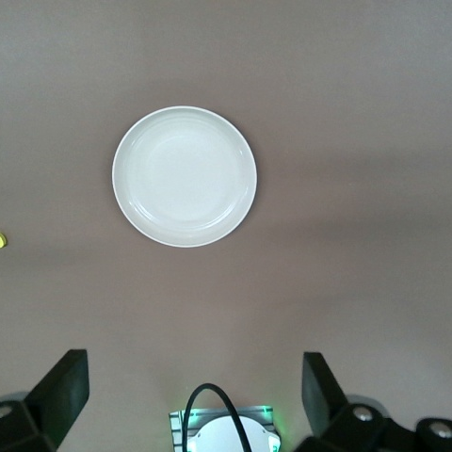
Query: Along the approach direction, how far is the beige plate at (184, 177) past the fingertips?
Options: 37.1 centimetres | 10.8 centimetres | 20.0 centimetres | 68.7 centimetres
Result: 37.1 centimetres
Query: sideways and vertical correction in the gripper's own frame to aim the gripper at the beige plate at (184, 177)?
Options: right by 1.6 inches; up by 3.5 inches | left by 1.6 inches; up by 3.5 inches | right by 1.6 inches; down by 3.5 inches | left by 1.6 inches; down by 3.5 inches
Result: left by 1.6 inches; up by 3.5 inches
